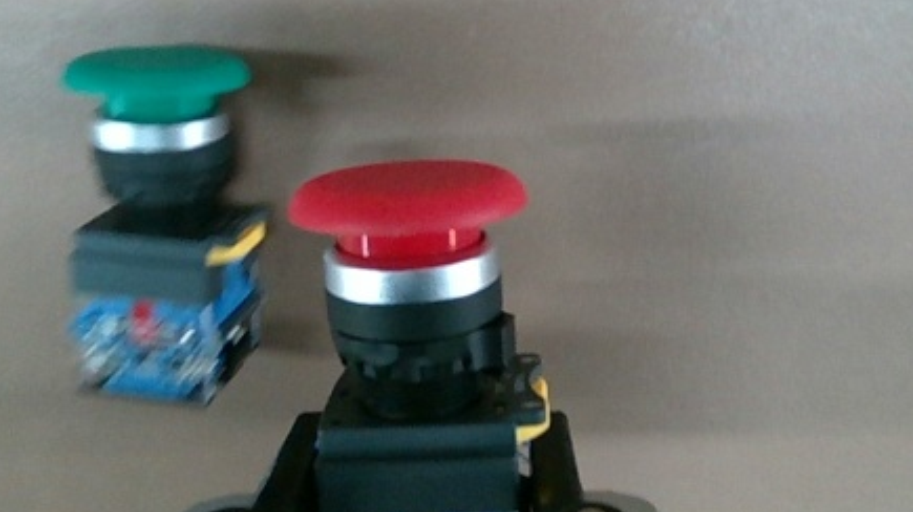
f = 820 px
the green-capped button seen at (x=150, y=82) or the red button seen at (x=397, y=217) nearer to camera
the red button
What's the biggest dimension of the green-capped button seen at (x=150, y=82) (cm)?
4 cm
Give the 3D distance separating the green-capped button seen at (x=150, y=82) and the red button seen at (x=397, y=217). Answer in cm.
8 cm
